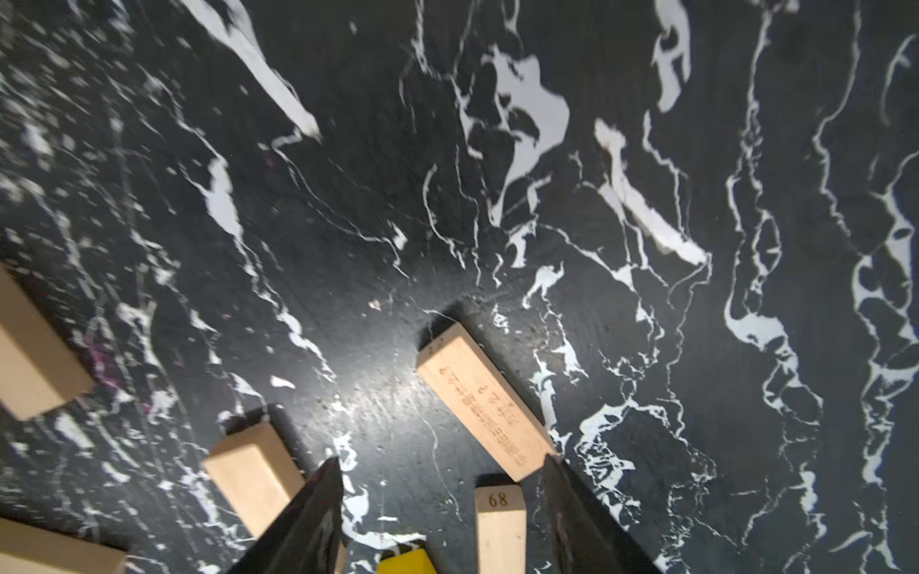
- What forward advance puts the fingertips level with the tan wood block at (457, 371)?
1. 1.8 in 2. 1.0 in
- 1. 1.8 in
